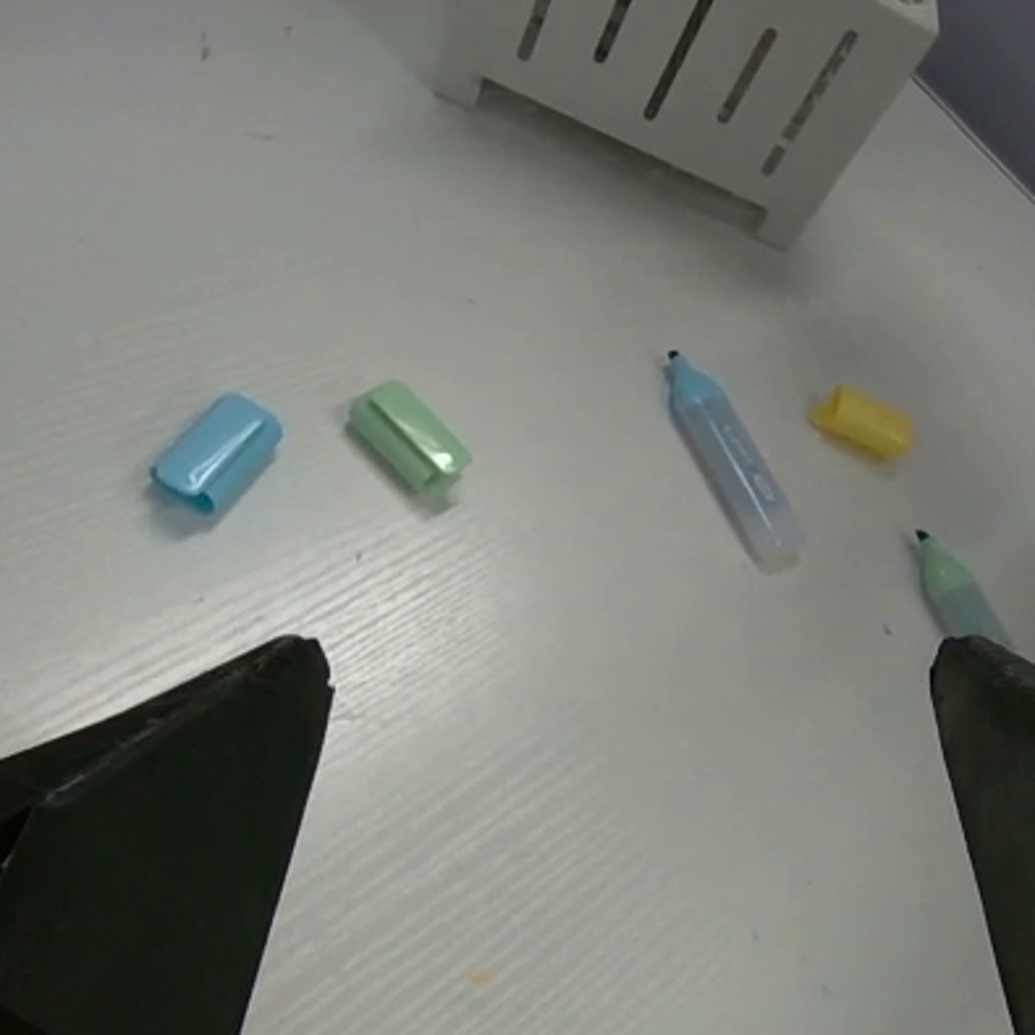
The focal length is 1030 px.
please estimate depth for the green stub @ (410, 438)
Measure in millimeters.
346 mm.
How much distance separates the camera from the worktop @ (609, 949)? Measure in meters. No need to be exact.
0.30 m.
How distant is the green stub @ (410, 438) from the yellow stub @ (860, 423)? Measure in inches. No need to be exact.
8 in.
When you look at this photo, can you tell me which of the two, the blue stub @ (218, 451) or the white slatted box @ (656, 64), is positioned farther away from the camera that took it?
The white slatted box.
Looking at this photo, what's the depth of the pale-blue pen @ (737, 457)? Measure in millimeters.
414 mm.
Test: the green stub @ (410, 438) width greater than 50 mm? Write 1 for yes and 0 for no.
0
